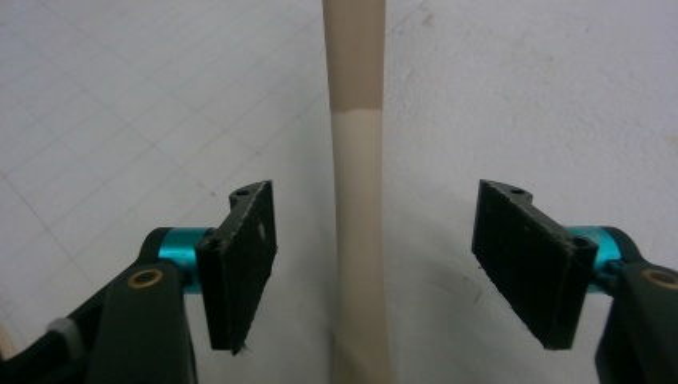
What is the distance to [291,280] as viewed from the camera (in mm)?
112

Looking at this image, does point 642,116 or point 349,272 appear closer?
point 349,272

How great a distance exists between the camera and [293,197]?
12.8 centimetres

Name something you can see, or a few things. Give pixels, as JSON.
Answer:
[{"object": "wooden stick", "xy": [357, 199]}]

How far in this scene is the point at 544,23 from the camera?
0.17m

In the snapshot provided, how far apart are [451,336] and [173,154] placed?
124mm

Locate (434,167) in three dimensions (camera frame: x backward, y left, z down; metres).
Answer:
(-0.130, -0.036, -0.009)

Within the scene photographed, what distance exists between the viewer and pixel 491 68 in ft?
0.51

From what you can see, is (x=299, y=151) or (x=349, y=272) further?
(x=299, y=151)

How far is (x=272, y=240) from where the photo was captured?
9.3cm

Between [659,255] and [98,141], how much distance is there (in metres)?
0.21

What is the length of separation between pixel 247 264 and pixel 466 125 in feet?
0.35

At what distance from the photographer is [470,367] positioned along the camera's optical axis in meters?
0.10

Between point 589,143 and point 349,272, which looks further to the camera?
point 589,143

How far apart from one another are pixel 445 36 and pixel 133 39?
16.4cm

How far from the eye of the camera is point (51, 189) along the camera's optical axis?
13.8 centimetres

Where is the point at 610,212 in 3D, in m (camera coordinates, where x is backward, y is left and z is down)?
(-0.116, -0.091, 0.007)

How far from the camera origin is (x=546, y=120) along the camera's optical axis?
138 millimetres
